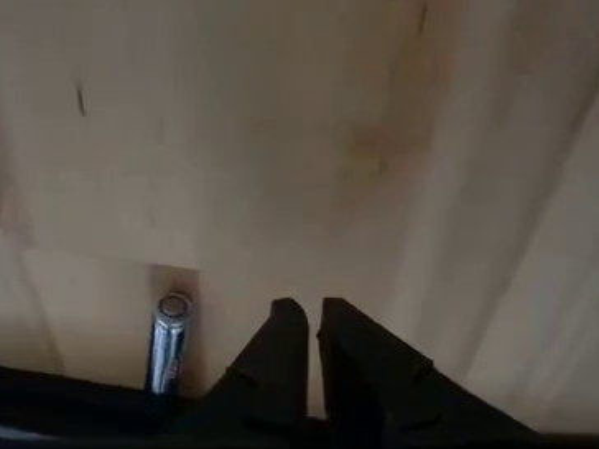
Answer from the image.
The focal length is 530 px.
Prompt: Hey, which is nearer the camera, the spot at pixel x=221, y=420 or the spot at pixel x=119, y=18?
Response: spot at pixel x=221, y=420

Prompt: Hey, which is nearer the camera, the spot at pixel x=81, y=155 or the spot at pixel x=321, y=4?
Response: spot at pixel x=321, y=4

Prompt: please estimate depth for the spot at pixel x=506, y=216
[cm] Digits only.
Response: 11.0

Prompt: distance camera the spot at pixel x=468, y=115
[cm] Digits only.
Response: 9.8

